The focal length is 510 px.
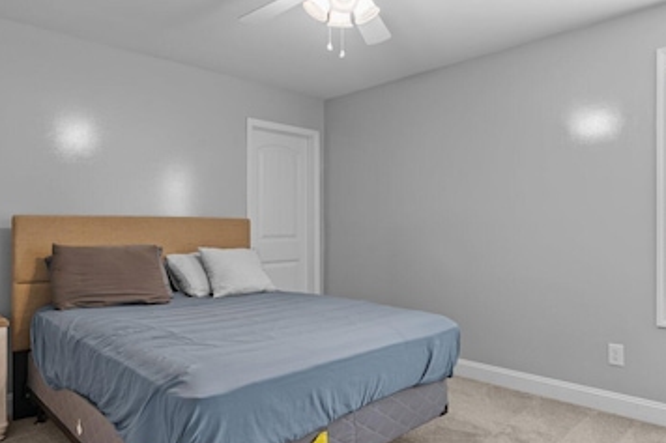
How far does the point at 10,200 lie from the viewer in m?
3.40

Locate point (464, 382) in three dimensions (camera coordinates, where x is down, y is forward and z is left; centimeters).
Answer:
(123, 377, -101)

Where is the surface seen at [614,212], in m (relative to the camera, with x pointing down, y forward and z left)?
(-0.06, 3.11, -1.79)

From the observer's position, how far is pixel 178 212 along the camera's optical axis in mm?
4173

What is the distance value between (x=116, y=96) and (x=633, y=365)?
13.0 feet

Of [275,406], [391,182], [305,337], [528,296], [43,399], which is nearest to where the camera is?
[275,406]

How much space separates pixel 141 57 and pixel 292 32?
1265mm

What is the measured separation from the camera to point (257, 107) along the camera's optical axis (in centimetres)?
468

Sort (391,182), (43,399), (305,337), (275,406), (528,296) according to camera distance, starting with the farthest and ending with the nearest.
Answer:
(391,182), (528,296), (43,399), (305,337), (275,406)

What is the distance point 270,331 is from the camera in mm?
2413

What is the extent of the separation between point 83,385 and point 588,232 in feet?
9.88

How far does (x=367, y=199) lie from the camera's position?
4764mm

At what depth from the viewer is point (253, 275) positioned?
385 cm

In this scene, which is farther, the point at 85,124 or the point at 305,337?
the point at 85,124

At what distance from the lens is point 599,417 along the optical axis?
3007mm

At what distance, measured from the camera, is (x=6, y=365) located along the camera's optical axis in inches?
116

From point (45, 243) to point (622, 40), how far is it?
3.88 m

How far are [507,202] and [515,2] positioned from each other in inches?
54.1

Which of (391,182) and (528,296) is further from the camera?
(391,182)

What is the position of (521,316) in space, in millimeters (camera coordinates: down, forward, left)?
(695, 3587, -1373)

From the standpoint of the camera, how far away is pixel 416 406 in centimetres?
256

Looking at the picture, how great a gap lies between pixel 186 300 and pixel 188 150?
4.44ft
